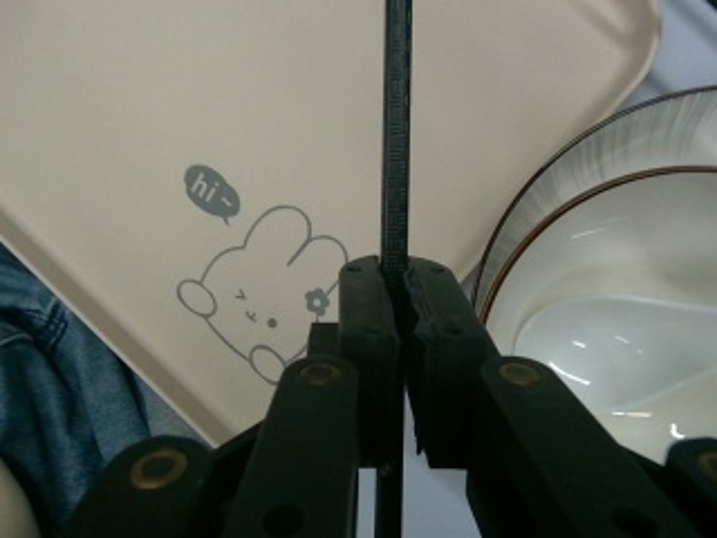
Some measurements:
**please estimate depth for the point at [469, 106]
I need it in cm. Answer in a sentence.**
The camera is separated from the point at [469, 106] by 20.9 centimetres.

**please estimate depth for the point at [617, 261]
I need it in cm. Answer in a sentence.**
The camera is separated from the point at [617, 261] by 17.1 centimetres.

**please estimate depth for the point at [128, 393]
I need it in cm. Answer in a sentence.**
The camera is separated from the point at [128, 393] by 31.4 centimetres.

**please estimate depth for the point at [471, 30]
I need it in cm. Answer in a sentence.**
The camera is separated from the point at [471, 30] by 20.8 centimetres.

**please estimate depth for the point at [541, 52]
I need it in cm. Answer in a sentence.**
The camera is separated from the point at [541, 52] by 20.4 centimetres.

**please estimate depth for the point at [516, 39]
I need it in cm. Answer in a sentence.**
The camera is separated from the point at [516, 39] by 20.6 centimetres.

